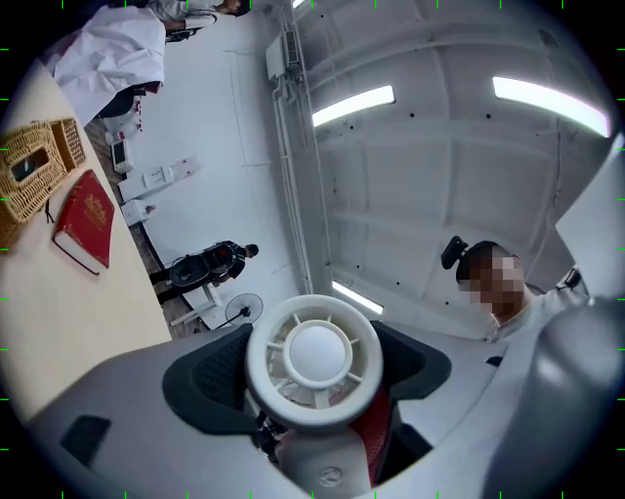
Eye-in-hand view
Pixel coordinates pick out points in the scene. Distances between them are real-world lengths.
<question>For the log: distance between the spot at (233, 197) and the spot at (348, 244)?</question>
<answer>2.8 metres.</answer>
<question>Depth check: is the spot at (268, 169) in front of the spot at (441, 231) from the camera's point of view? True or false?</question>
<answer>False.</answer>
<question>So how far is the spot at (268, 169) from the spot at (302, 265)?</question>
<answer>2.4 metres.</answer>
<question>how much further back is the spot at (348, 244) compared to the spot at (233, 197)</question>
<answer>1.2 metres.</answer>
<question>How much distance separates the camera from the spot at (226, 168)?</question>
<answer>2.2 metres.</answer>
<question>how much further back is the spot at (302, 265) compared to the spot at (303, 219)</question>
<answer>0.6 metres.</answer>
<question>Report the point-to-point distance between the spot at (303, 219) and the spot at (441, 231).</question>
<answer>2.7 metres.</answer>
